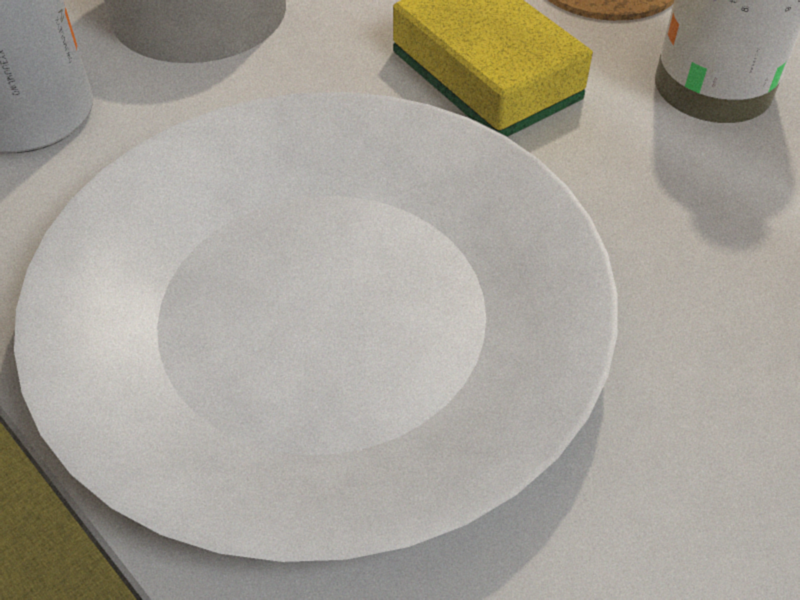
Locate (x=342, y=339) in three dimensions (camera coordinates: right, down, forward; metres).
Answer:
(-0.023, 0.016, 0.384)

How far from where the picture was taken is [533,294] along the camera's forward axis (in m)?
0.390

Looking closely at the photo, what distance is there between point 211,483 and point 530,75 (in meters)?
0.244

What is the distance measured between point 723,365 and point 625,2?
0.811 ft

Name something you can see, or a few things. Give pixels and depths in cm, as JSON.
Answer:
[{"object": "sponge", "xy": [493, 58], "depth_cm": 45.7}]

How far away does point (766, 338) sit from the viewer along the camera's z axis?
1.279 ft

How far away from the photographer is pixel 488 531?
0.335 m

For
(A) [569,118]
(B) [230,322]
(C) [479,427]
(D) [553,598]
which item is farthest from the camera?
(A) [569,118]

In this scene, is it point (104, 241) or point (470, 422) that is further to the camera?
point (104, 241)

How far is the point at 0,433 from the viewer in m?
1.432

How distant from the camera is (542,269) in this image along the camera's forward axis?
0.395 m

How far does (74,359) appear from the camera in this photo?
362mm

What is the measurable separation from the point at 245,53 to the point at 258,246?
0.478 feet

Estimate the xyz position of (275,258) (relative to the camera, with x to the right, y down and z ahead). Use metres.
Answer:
(-0.054, -0.018, 0.411)

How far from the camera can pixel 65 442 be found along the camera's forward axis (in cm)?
33.1

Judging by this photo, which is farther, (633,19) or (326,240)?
(633,19)

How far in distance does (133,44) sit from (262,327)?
20.8 centimetres

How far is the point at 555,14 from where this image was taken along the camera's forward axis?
1.749 ft
